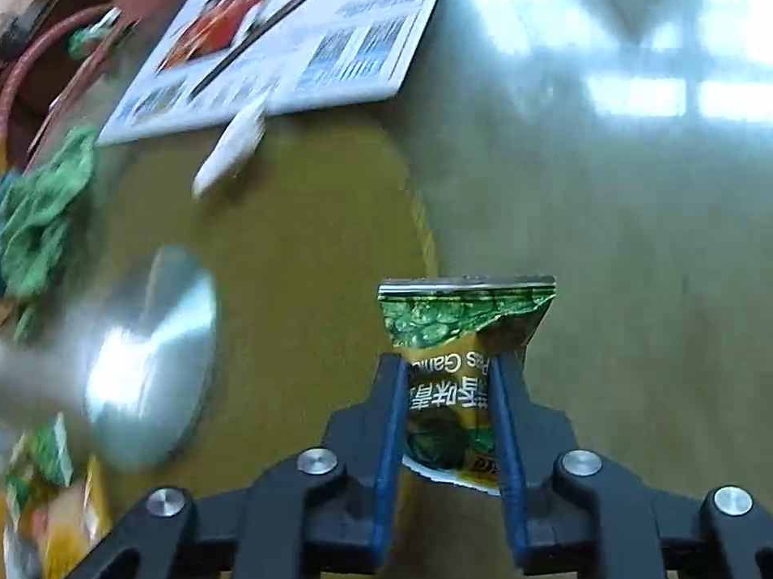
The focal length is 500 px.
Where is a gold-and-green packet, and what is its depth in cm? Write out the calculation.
Position in the image: (447, 326)
Endpoints: (466, 277), (470, 487)
Apparent size = √((470 − 466)² + (487 − 277)²) = 210 px
Real size ≈ 5.3 cm
Depth = focal length × real size / apparent size = 500 × 5.3 / 210 = 12.6 cm
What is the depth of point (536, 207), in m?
0.180
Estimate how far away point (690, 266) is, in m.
0.152
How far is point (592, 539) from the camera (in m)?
0.062
